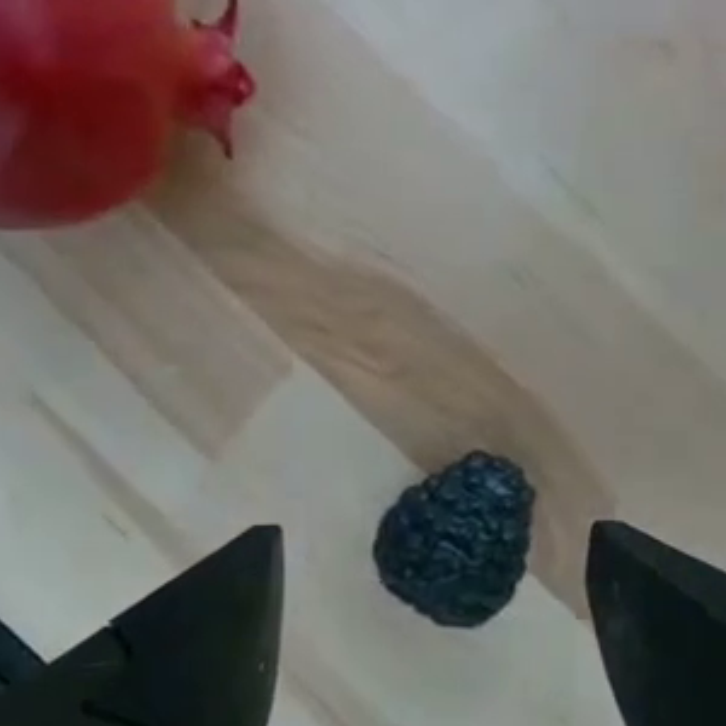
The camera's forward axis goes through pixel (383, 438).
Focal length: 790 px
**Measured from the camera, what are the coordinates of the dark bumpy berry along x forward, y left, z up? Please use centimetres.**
12.1, -1.2, -1.6

